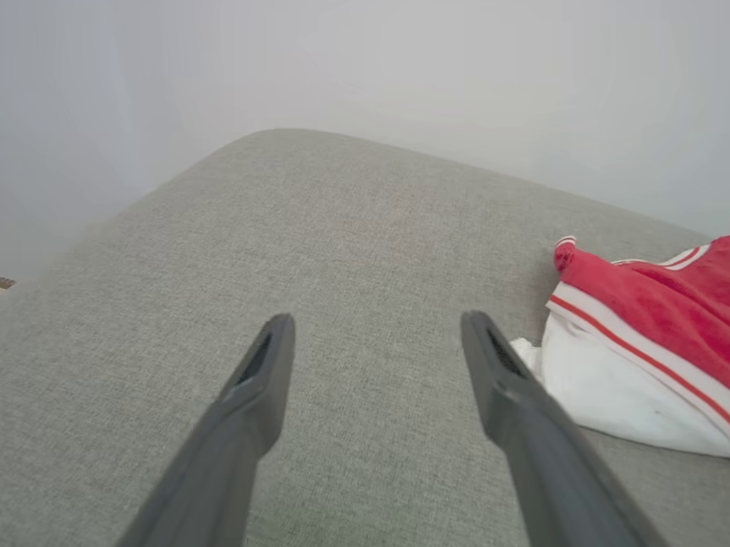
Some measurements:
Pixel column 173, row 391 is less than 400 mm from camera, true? yes
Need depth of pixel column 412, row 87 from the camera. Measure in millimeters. It's about 550 mm away.
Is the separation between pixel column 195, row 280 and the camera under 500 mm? yes
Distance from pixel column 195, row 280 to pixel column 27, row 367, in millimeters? The distance is about 91 mm.
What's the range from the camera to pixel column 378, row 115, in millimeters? Close to 587 mm.
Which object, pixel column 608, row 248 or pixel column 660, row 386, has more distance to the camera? It would be pixel column 608, row 248.
